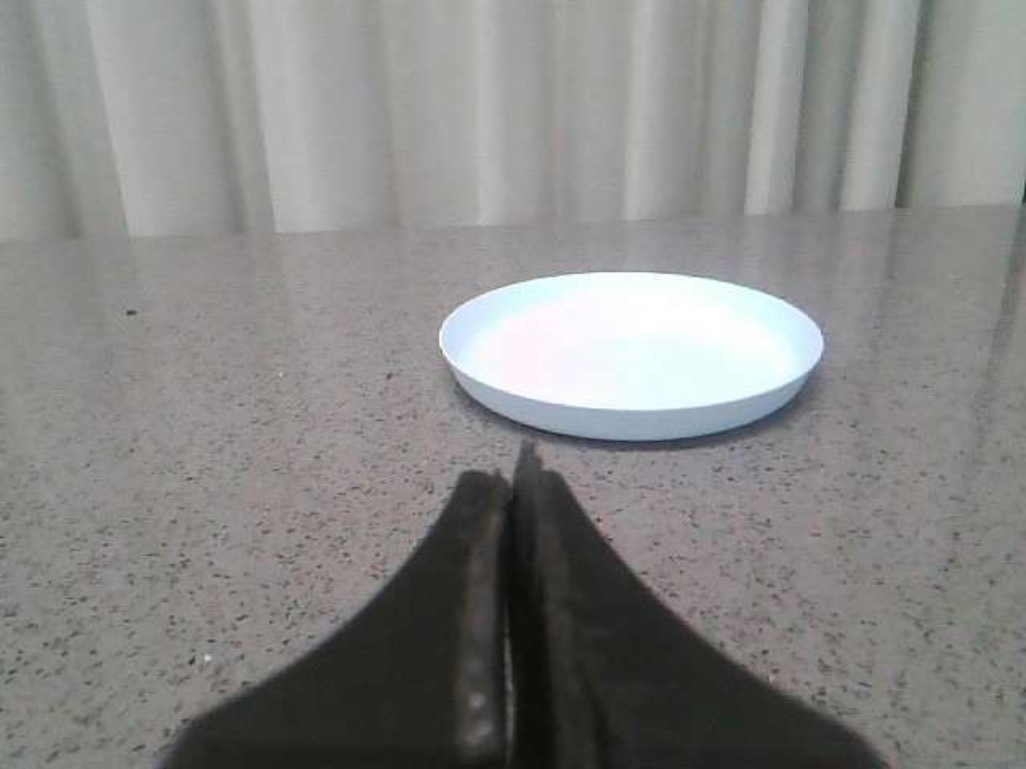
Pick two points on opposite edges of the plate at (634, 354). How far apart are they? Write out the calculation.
Physical size: about 17.3 cm
Edge pixels: (444, 357), (821, 357)
Size in pixels = 821 - 444 = 377 px
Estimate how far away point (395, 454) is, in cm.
32.3
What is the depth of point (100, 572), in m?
0.26
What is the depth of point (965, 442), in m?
0.32
